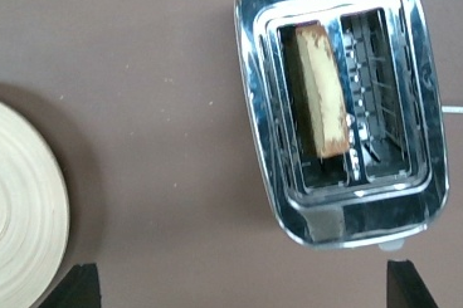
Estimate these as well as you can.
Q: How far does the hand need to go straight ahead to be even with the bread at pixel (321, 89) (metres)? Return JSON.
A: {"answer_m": 0.212}
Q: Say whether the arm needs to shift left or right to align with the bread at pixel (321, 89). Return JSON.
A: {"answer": "right"}
